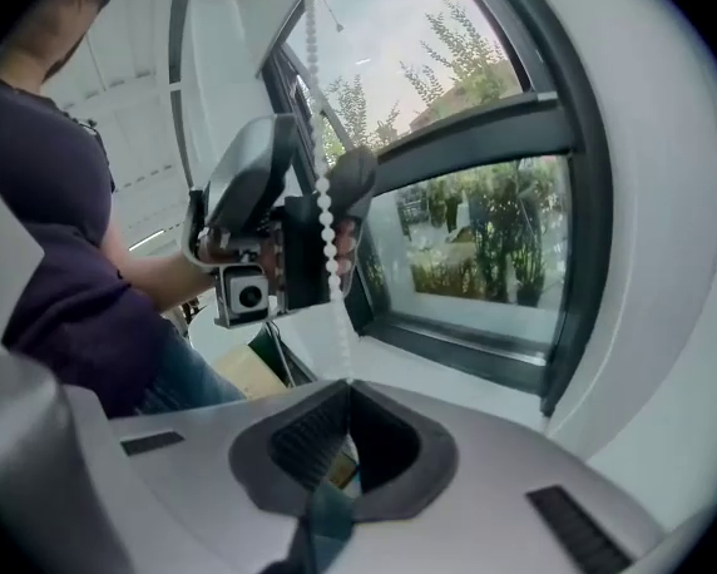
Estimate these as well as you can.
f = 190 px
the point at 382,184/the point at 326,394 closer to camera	the point at 326,394
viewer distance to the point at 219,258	13 centimeters
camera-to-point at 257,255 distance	15 centimeters
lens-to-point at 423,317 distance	84 centimeters
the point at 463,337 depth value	64 centimeters
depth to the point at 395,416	7 centimeters
